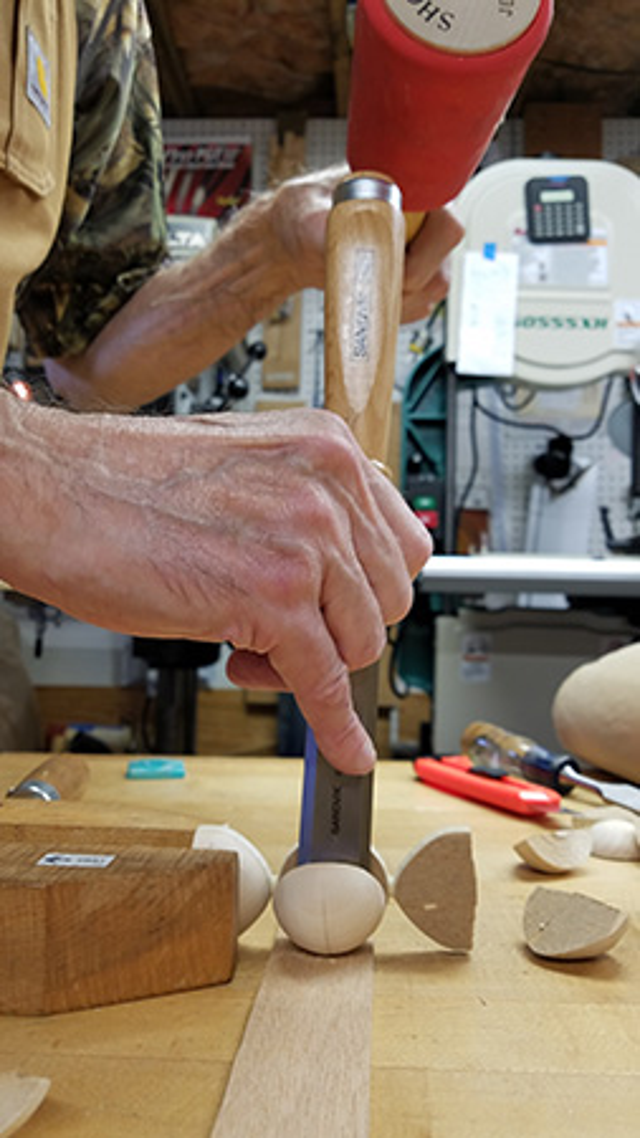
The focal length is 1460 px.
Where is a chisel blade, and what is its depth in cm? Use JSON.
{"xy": [340, 792], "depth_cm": 53.6}
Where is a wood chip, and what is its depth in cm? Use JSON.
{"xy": [570, 926], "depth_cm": 53.5}
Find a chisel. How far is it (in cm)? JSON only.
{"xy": [370, 423], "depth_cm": 56.3}
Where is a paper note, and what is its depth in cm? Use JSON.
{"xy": [489, 314], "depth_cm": 146.7}
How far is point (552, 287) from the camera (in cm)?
148.6
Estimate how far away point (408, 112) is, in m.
0.626
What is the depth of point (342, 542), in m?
0.479
